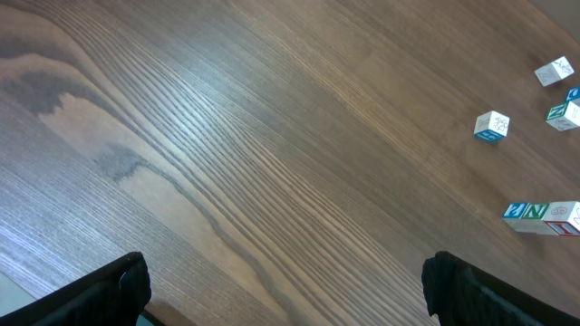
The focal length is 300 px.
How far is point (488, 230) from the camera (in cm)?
41.8
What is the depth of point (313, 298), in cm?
36.3
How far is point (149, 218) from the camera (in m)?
0.349
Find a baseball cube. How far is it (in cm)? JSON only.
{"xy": [492, 123], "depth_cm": 41.6}
